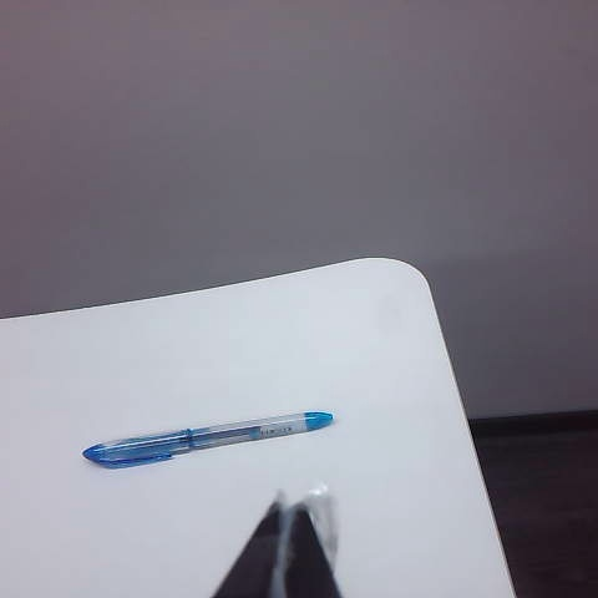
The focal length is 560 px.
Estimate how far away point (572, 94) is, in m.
0.706
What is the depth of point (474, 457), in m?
0.327
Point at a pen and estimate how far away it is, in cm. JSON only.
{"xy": [158, 447], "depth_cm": 35.4}
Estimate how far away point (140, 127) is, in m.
0.722
